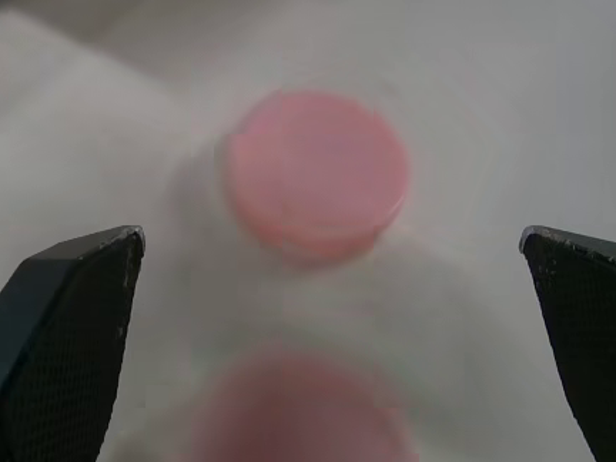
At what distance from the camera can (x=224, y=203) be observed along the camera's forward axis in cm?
17.8

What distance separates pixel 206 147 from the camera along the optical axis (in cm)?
18.9

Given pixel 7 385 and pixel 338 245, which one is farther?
pixel 338 245

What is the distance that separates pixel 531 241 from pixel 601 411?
32 mm

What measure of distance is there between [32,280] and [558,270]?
0.260 ft

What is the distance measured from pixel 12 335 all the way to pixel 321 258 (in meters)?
0.117

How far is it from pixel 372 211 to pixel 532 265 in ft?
0.241

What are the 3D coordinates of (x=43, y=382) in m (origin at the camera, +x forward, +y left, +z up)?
(0.062, 0.030, -0.017)

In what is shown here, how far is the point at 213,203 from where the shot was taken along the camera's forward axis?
0.583 feet

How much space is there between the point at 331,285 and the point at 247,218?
3.3 centimetres

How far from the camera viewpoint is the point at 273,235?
169 mm

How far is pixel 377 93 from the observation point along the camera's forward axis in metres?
0.215

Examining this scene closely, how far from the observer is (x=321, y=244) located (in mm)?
167

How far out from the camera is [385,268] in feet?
0.567

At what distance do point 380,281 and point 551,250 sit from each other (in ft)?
0.254

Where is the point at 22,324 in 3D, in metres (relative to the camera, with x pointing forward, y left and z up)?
(0.063, 0.032, -0.011)

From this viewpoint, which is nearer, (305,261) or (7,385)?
(7,385)

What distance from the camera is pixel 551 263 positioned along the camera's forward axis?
96 mm

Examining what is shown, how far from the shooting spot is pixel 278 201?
169 millimetres

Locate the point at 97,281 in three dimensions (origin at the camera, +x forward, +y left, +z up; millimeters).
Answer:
(79, 30, -7)
